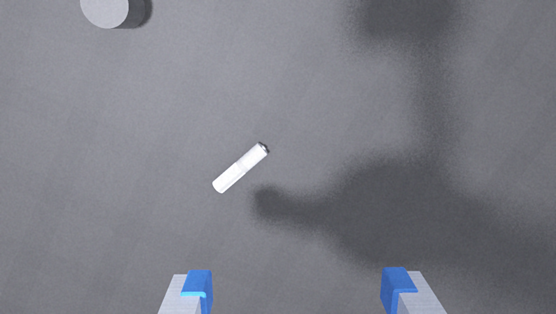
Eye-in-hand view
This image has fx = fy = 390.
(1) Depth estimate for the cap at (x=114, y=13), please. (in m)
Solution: 0.213
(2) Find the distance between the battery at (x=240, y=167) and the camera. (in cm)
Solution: 26.7
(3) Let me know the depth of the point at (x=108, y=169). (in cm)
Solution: 27.4
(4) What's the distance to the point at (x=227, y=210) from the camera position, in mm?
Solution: 288
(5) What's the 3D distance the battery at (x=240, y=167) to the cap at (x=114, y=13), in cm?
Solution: 12.1
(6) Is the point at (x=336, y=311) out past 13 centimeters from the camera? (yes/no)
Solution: Yes.
